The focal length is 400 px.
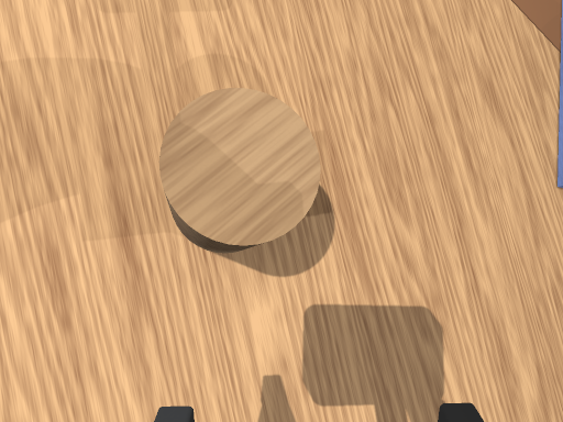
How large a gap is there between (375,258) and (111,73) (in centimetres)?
18.1

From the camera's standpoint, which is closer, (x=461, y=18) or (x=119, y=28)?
(x=119, y=28)

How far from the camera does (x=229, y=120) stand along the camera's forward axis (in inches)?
5.88

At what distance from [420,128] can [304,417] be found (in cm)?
18.5

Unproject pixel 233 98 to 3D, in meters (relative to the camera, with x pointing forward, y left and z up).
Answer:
(0.151, 0.018, 0.042)

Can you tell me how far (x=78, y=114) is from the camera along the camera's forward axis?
0.212 meters

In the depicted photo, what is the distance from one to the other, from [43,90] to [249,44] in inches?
4.50

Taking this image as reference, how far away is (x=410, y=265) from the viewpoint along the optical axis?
24.2 cm

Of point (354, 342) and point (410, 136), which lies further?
point (410, 136)

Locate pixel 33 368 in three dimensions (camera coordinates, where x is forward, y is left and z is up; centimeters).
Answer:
(19.1, 11.8, -7.5)

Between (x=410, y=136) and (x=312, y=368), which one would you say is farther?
(x=410, y=136)

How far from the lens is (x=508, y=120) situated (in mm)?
273

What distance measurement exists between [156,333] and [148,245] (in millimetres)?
45

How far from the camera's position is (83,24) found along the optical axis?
21.9 centimetres

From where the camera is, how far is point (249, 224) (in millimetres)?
146

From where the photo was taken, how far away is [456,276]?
0.248m

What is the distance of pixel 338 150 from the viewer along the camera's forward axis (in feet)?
0.793

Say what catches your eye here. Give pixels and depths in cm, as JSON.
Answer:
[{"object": "cylinder", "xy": [238, 169], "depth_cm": 14.8}]
